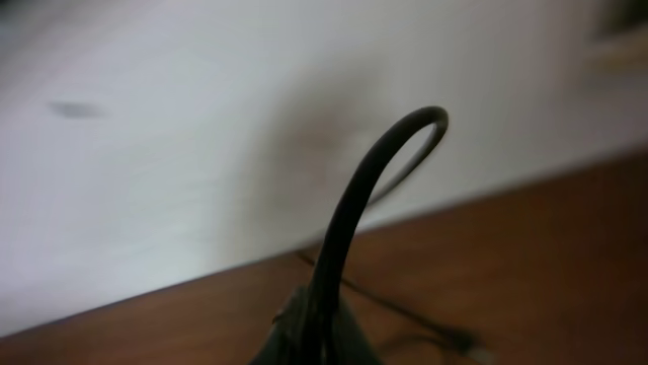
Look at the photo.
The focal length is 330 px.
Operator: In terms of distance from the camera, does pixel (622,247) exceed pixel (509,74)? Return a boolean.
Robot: true
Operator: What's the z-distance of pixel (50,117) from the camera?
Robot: 0.265m
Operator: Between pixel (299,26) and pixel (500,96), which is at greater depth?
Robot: pixel (500,96)
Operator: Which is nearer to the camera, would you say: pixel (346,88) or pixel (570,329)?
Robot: pixel (346,88)
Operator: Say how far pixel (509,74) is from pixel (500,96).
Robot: 0.023m
